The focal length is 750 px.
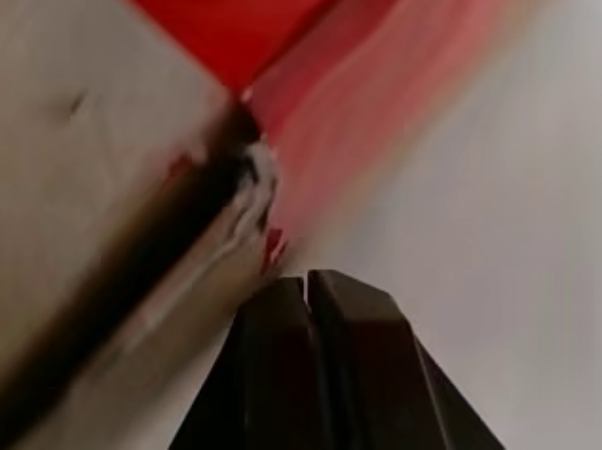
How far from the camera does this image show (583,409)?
12.7 cm

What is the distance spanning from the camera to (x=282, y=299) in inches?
3.19

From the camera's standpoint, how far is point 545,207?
0.437 ft

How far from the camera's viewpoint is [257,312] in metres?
0.08

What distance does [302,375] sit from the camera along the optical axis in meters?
0.07
